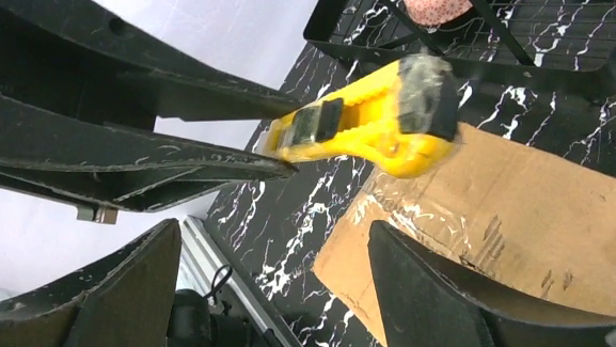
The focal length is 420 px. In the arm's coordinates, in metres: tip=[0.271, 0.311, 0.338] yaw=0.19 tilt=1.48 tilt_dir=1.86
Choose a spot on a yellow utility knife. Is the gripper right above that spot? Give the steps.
Yellow utility knife: pixel (392, 120)
Going straight down, the gripper lands at: (559, 342)
Error right in the image ≈ 0.062 m, ignoring height (the point only appears left of the landing spot because of the viewpoint)
Error up in the image ≈ 0.001 m
Image right, in the arm's axes = (cos(yaw), sin(yaw)) = (cos(0.19), sin(0.19)) = (0.982, 0.189)
Image up, in the arm's axes = (-sin(yaw), cos(yaw)) = (-0.189, 0.982)
Move = error right × image right + error up × image up = 0.062 × (0.982, 0.189) + 0.001 × (-0.189, 0.982) = (0.061, 0.013) m
Target = tip + move = (0.271, 0.311) + (0.061, 0.013) = (0.332, 0.324) m
Length of the move = √(0.061² + 0.013²) = 0.062 m
Lined up (within 0.02 m)? 0.062 ≥ 0.02, so no
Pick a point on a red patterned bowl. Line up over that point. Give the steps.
Red patterned bowl: pixel (435, 0)
Going straight down, the gripper lands at: (559, 342)
Error right in the image ≈ 0.012 m, ignoring height (the point only appears left of the landing spot because of the viewpoint)
Error up in the image ≈ 0.363 m
Image right, in the arm's axes = (cos(yaw), sin(yaw)) = (cos(0.19), sin(0.19)) = (0.982, 0.189)
Image up, in the arm's axes = (-sin(yaw), cos(yaw)) = (-0.189, 0.982)
Move = error right × image right + error up × image up = 0.012 × (0.982, 0.189) + 0.363 × (-0.189, 0.982) = (-0.057, 0.359) m
Target = tip + move = (0.271, 0.311) + (-0.057, 0.359) = (0.214, 0.670) m
Length of the move = √((-0.057)² + 0.359²) = 0.363 m
Lined up before moving (within 0.02 m)? 0.363 ≥ 0.02, so no
